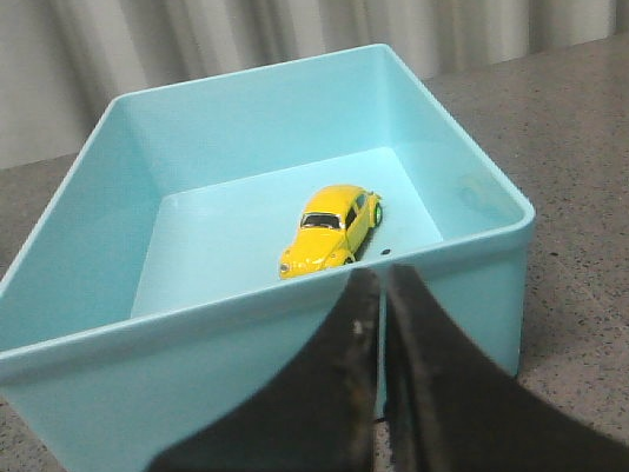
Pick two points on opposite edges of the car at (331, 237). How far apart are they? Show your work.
True size ≈ 4.4 cm
Endpoints: (299, 221), (357, 250)
Apparent size = √((357 − 299)² + (250 − 221)²) = 65 px
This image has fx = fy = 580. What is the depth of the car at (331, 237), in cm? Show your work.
Distance from the camera = focal length × true size / apparent size = 580 × 4.4 / 65 = 39.3 cm
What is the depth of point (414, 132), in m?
0.447
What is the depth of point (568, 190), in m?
0.457
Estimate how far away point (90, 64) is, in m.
0.660
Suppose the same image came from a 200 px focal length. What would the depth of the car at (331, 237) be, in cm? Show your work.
Distance from the camera = focal length × true size / apparent size = 200 × 4.4 / 65 = 13.5 cm
